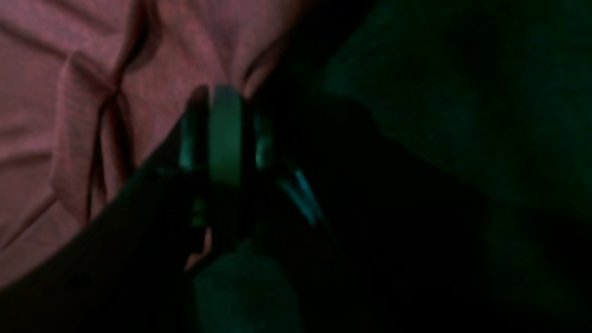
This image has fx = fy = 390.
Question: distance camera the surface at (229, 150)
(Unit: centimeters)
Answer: 9 centimetres

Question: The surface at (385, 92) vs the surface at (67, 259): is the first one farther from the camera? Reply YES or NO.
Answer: YES

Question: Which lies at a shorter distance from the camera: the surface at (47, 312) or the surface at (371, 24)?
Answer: the surface at (47, 312)

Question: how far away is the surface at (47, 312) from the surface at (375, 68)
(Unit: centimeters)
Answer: 9 centimetres

